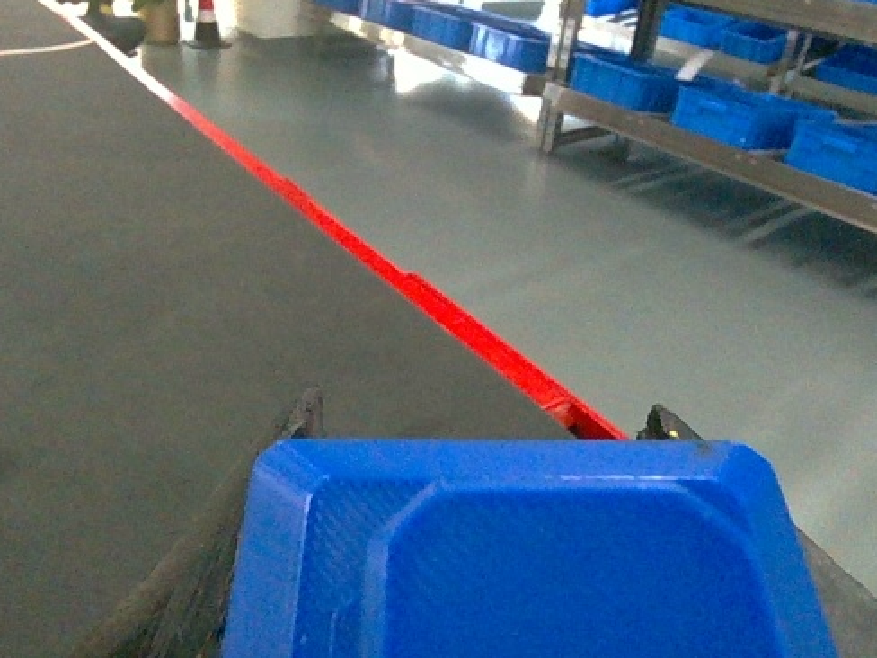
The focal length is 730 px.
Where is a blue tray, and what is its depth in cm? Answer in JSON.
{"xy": [692, 576], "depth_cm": 6.0}
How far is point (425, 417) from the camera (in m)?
0.551
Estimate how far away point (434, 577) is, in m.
0.062
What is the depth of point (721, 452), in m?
0.071
